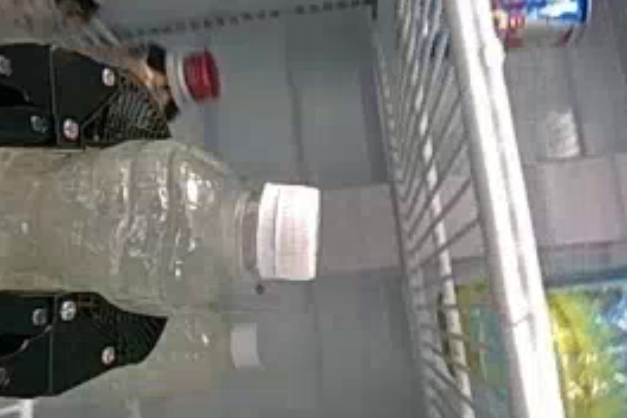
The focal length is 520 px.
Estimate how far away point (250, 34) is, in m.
0.566
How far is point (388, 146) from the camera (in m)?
0.527
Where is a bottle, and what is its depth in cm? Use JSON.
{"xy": [129, 222], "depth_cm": 14.0}
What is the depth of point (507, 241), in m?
0.168
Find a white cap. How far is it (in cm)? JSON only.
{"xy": [290, 200], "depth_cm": 15.3}
